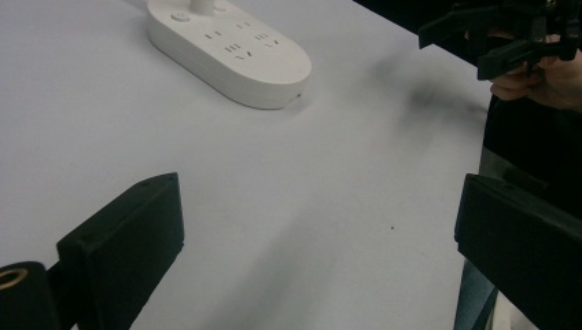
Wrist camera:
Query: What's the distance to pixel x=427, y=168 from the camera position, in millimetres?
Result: 295 millimetres
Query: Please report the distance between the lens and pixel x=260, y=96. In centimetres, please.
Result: 26.2 centimetres
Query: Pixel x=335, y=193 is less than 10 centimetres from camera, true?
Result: No
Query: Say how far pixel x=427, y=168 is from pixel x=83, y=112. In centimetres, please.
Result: 30.1 centimetres
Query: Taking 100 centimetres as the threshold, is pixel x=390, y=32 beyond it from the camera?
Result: No
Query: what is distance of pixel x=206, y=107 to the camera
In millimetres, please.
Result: 256 millimetres
